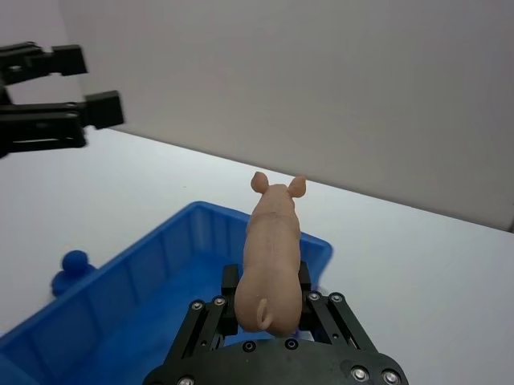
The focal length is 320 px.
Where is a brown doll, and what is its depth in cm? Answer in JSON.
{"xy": [268, 293], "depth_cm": 13.8}
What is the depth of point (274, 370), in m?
0.101
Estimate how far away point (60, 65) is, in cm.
21.8
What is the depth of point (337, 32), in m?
0.470
